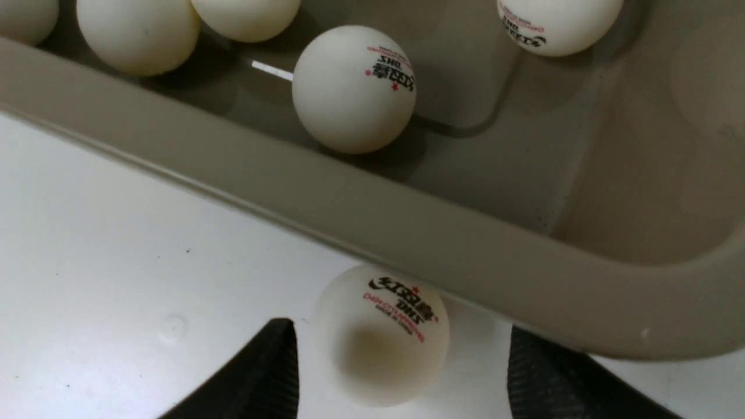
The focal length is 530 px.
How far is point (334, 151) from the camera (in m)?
0.188
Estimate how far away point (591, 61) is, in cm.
19.3
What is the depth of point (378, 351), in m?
0.132
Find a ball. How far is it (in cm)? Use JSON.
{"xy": [353, 82], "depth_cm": 15.4}
